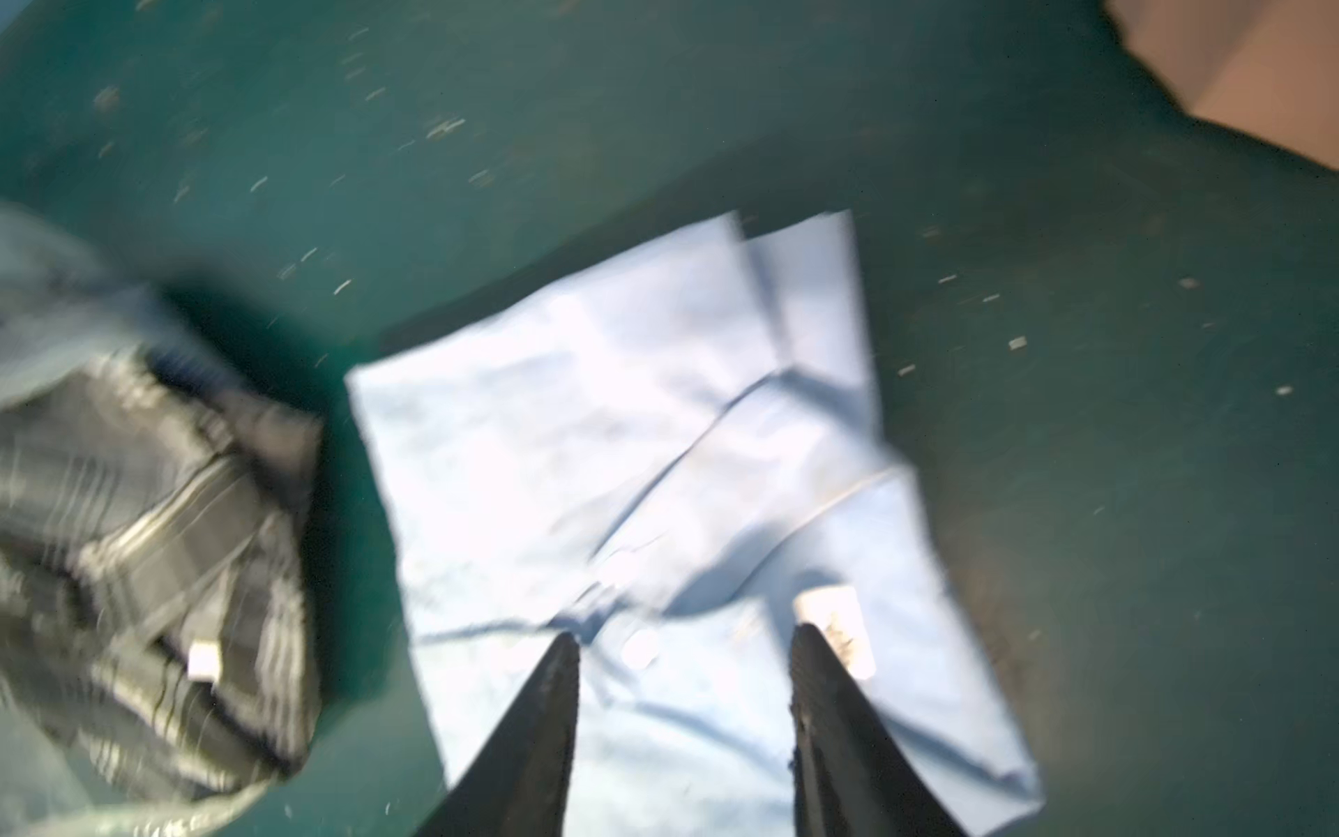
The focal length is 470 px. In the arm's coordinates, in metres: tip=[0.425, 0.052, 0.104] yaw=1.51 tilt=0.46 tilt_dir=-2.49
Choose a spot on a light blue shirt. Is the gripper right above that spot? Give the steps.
Light blue shirt: at (634, 466)
Going straight down, the gripper lands at: (745, 535)
Gap right in the picture ≈ -0.043 m
Gap up in the picture ≈ 0.020 m
Picture right, in the arm's axes = (cos(yaw), sin(yaw)) = (cos(1.51), sin(1.51)) = (0.061, 0.998)
Picture up, in the arm's axes = (-sin(yaw), cos(yaw)) = (-0.998, 0.061)
Move = gap right × picture right + gap up × picture up = -0.043 × (0.061, 0.998) + 0.020 × (-0.998, 0.061) = (-0.023, -0.042) m
New position = tip + move = (0.425, 0.052) + (-0.023, -0.042) = (0.402, 0.010) m
Length of the move = √((-0.023)² + (-0.042)²) = 0.048 m
Lined up (within 0.02 m)? 0.048 ≥ 0.02, so no
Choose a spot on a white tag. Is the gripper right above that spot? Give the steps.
White tag: at (825, 605)
Going straight down, the gripper lands at: (745, 535)
Gap right in the picture ≈ 0.027 m
Gap up in the picture ≈ -0.019 m
Picture right, in the arm's axes = (cos(yaw), sin(yaw)) = (cos(1.51), sin(1.51)) = (0.061, 0.998)
Picture up, in the arm's axes = (-sin(yaw), cos(yaw)) = (-0.998, 0.061)
Move = gap right × picture right + gap up × picture up = 0.027 × (0.061, 0.998) + (-0.019) × (-0.998, 0.061) = (0.021, 0.026) m
New position = tip + move = (0.425, 0.052) + (0.021, 0.026) = (0.446, 0.078) m
Length of the move = √(0.021² + 0.026²) = 0.033 m
Lined up (within 0.02 m)? 0.033 ≥ 0.02, so no
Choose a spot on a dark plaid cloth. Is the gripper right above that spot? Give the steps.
Dark plaid cloth: at (155, 483)
Going straight down, the gripper lands at: (745, 535)
Gap right in the picture ≈ -0.291 m
Gap up in the picture ≈ -0.004 m
Picture right, in the arm's axes = (cos(yaw), sin(yaw)) = (cos(1.51), sin(1.51)) = (0.061, 0.998)
Picture up, in the arm's axes = (-sin(yaw), cos(yaw)) = (-0.998, 0.061)
Move = gap right × picture right + gap up × picture up = -0.291 × (0.061, 0.998) + (-0.004) × (-0.998, 0.061) = (-0.014, -0.291) m
New position = tip + move = (0.425, 0.052) + (-0.014, -0.291) = (0.411, -0.239) m
Length of the move = √((-0.014)² + (-0.291)²) = 0.291 m
Lined up (within 0.02 m)? 0.291 ≥ 0.02, so no
